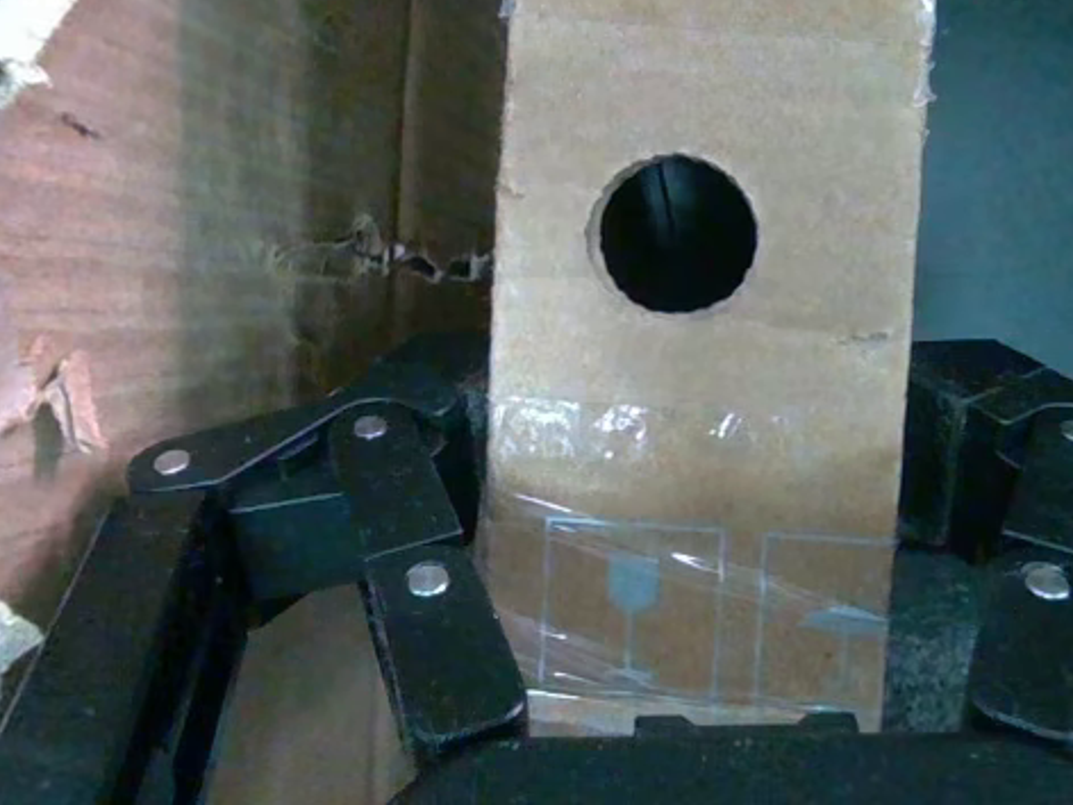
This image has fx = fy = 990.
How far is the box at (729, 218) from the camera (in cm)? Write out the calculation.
Physical size ≈ 5.2 cm
Edge pixels: (498, 202), (913, 231)
Size in pixels = √((913 − 498)² + (231 − 202)²) = 416 px
Distance = focal length × physical size ÷ size in pixels = 990 × 5.2 ÷ 416 = 12.4 cm
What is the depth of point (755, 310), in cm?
12.4
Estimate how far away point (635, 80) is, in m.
0.123
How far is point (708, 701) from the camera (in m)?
0.125
